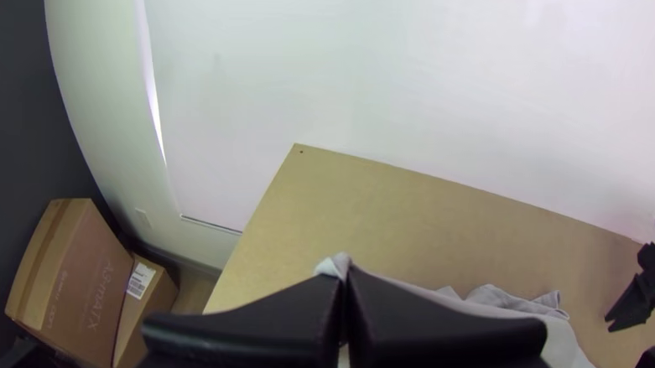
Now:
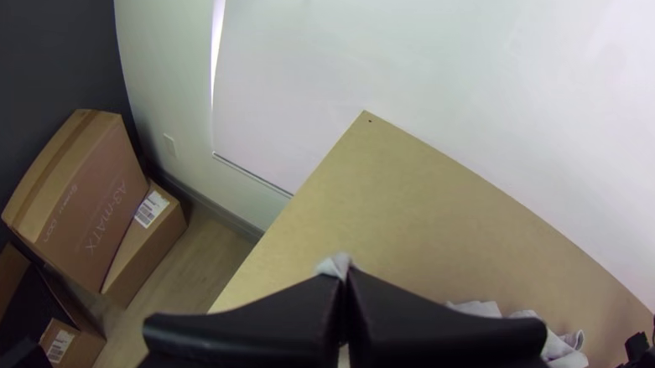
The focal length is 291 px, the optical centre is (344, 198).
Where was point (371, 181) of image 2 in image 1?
[308, 206]
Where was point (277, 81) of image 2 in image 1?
[215, 137]
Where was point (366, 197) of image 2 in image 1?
[305, 221]
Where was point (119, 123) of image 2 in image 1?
[91, 206]
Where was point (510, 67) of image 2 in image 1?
[411, 63]
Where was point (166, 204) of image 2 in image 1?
[153, 273]
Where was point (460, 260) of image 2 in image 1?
[409, 255]
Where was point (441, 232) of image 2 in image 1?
[384, 235]
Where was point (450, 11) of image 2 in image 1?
[341, 30]
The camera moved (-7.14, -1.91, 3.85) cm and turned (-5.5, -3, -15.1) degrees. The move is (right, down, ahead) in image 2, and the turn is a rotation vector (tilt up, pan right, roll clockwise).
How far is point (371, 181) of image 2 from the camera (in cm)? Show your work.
Match in image 1: (308, 206)
Lens distortion: small
Corrected for the turn = (308, 206) rotated by (5.5, 3, 15.1) degrees = (326, 171)
Shift in x = 326 - 371 = -45 px
Pixels from centre = 326 - 344 = -18 px
Depth = (focal length * move right - pixels from centre * move ahead) / shift = (291 * (-7.14) - (-18) * 3.85) / (-45) = (-2077.74 - (-69.3)) / (-45) = -2008.44 / (-45) = 44.6 cm
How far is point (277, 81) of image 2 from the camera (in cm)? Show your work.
Match in image 1: (215, 137)
Lens distortion: too large to triangulate
Depth by eye ≈ 60.2 cm
